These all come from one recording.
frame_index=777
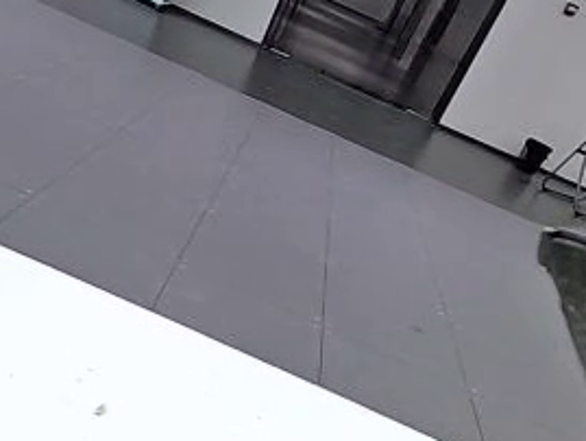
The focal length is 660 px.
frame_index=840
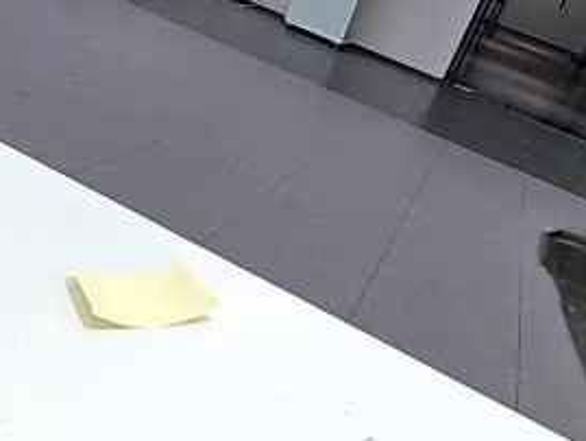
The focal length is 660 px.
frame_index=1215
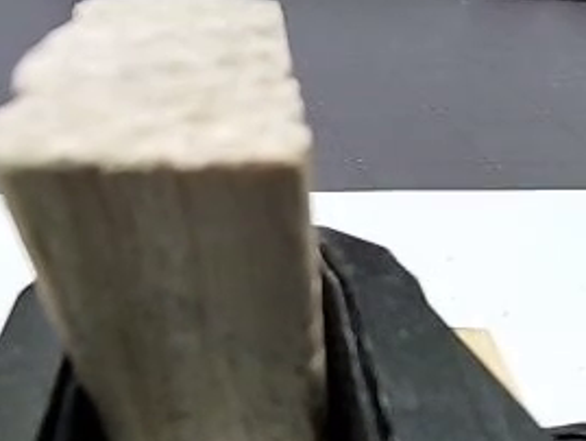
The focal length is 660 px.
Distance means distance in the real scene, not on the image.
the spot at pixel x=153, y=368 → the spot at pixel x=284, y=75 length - 3.0 centimetres
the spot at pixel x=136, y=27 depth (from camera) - 7.1 centimetres
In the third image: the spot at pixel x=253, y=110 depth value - 5.8 centimetres
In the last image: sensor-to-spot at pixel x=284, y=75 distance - 6.3 centimetres
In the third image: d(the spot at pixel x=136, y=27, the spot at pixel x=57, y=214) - 2.6 centimetres
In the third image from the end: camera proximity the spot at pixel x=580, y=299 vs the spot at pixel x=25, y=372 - the spot at pixel x=580, y=299
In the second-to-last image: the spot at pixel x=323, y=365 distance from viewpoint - 42.4 centimetres
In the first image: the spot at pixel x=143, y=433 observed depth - 34.3 centimetres
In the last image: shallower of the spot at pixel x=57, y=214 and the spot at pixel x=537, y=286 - the spot at pixel x=57, y=214
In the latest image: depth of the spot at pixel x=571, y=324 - 37.0 centimetres
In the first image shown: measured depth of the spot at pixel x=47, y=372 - 35.1 centimetres
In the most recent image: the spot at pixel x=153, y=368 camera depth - 6.1 centimetres
